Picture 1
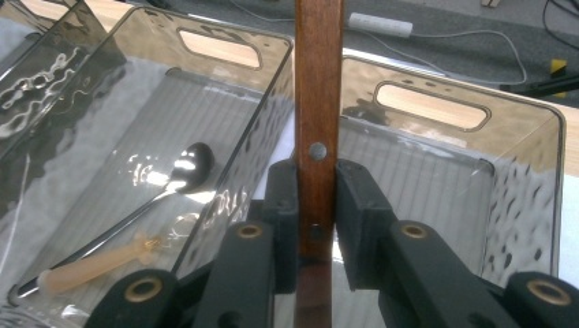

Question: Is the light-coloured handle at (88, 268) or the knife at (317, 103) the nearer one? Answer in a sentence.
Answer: That's the knife.

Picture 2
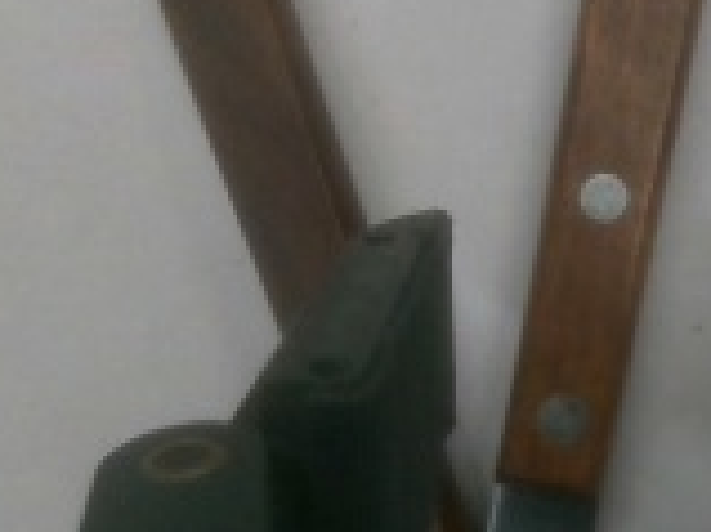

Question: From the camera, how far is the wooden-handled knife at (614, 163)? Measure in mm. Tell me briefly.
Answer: Estimated at 117 mm.

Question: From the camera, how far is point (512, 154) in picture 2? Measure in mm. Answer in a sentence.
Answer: That's 130 mm.

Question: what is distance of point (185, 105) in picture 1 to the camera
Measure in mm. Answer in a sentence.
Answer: I'd say 305 mm.

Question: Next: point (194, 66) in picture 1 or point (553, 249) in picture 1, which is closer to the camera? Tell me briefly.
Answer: Point (553, 249) in picture 1.

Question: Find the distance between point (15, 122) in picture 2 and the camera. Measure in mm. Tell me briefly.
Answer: Roughly 148 mm.

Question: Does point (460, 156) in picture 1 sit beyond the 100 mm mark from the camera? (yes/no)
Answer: yes

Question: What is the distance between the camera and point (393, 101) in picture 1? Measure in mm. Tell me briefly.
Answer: Somewhere near 245 mm.

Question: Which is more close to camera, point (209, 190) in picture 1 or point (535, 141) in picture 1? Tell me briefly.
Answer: Should be point (535, 141) in picture 1.

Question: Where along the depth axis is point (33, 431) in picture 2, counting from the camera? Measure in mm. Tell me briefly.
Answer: Roughly 146 mm.

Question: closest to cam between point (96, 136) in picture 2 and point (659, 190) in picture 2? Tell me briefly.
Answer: Closer: point (659, 190) in picture 2

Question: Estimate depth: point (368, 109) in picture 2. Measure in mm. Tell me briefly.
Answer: Maybe 136 mm.

